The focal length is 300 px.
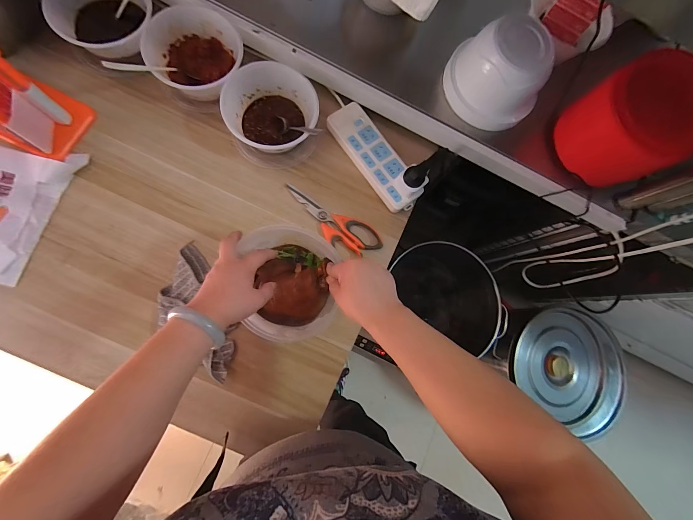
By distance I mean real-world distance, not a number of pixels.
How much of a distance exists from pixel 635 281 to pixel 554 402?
0.42m

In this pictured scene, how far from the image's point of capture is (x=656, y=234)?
0.63 m

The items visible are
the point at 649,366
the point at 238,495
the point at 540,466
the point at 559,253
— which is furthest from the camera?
the point at 649,366

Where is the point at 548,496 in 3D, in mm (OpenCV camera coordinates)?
(150, 176, 223)

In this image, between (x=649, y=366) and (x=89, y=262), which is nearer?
(x=89, y=262)

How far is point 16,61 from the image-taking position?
1.748 ft

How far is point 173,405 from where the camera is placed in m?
0.30

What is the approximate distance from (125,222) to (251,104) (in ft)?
1.04

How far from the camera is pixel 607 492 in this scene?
0.702 feet

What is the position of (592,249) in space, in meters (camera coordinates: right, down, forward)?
(0.597, -0.025, 0.727)

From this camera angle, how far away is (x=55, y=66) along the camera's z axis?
561mm

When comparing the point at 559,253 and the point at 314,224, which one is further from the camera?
the point at 559,253

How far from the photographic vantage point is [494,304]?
93.9 centimetres

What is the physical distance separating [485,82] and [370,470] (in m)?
0.63

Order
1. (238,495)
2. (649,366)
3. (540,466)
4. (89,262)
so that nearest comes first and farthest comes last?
1. (238,495)
2. (540,466)
3. (89,262)
4. (649,366)

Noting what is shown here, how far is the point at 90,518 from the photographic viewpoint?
21.6 centimetres

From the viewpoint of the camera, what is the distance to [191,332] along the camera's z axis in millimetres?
313

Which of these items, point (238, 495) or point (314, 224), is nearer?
point (238, 495)

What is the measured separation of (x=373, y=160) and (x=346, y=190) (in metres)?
0.08

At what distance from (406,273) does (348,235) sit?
541 millimetres

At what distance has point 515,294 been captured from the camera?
1.35 m

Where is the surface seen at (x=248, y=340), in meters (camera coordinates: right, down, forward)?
(-0.176, 0.144, 0.537)

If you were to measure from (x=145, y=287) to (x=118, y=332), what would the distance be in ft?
0.28
